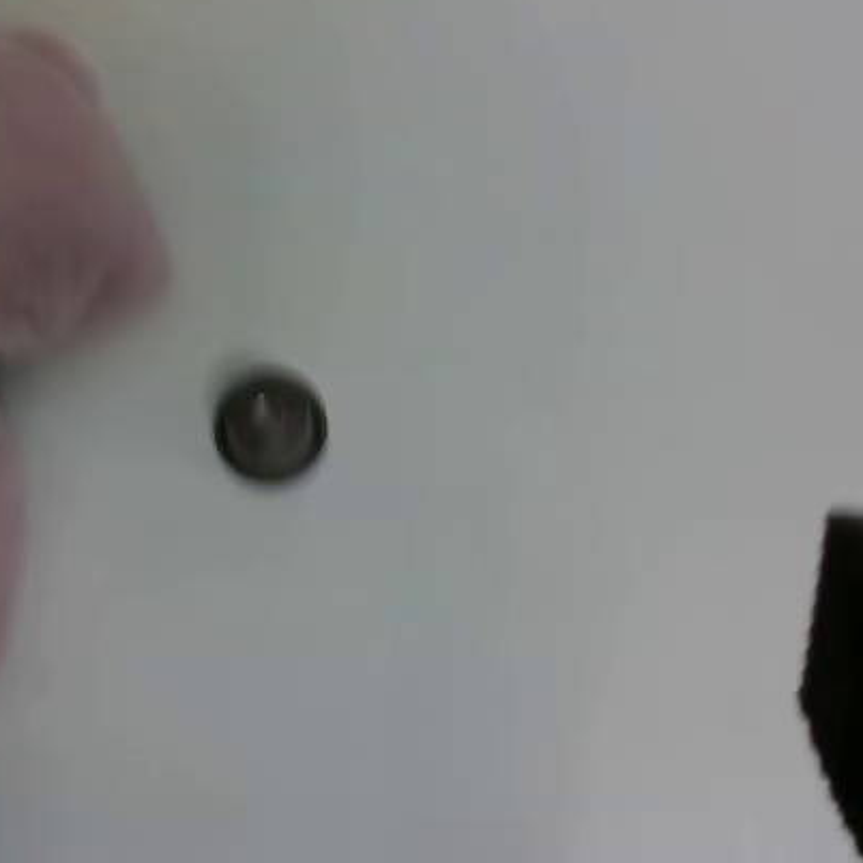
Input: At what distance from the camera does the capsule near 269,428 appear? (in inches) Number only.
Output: 16
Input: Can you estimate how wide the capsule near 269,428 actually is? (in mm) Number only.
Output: 35
